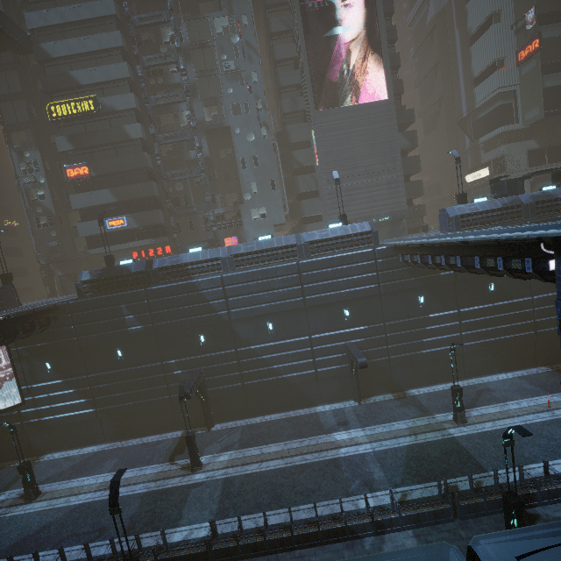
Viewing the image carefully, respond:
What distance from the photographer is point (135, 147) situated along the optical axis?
30.0 m

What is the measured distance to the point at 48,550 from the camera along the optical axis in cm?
1438

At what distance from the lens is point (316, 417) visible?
2150 cm

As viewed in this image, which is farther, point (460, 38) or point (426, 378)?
point (460, 38)

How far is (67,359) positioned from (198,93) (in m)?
30.3

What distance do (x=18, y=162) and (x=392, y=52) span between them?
44867mm

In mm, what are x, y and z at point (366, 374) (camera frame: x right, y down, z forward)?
(7051, 7695, 22906)

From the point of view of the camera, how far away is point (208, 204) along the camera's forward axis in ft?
104

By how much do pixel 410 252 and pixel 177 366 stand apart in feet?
64.1

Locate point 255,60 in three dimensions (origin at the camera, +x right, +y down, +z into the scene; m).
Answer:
(-2.83, -24.88, 31.78)

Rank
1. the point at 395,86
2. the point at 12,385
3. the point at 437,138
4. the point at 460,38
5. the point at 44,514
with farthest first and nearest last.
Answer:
the point at 437,138 > the point at 460,38 > the point at 395,86 > the point at 12,385 > the point at 44,514

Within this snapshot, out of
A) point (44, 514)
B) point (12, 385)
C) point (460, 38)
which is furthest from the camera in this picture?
point (460, 38)

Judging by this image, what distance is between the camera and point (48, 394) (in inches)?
879

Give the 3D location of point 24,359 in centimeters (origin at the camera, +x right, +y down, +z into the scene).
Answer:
(-2020, 627, 2217)

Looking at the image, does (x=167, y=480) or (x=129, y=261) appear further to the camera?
(x=129, y=261)

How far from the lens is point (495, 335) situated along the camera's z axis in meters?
22.6

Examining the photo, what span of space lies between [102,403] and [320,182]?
3053 centimetres

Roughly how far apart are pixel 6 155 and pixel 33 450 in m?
43.2

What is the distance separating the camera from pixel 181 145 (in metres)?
32.6

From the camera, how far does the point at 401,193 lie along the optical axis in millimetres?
32188

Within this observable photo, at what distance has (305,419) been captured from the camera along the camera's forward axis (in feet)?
70.6

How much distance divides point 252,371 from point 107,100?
31.1m
